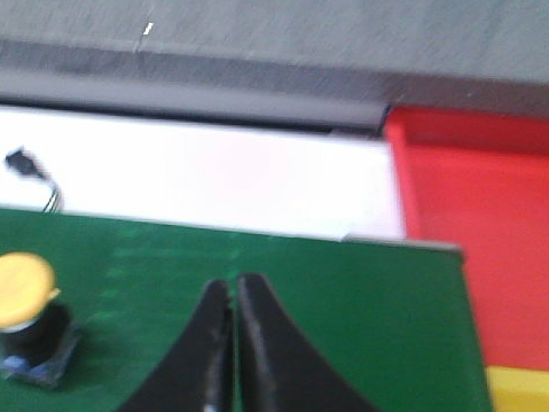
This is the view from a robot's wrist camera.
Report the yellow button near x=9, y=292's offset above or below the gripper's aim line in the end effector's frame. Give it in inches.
down: 3.0 inches

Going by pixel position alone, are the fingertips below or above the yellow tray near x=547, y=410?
above

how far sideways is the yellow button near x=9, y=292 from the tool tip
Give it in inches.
left: 4.1 inches

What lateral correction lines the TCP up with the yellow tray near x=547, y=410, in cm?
right: 19.5 centimetres

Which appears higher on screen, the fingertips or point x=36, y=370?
the fingertips

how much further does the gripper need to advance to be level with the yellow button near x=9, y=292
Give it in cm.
about 12.6 centimetres

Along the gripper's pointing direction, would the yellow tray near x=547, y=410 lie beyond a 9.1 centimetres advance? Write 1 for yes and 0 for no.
1

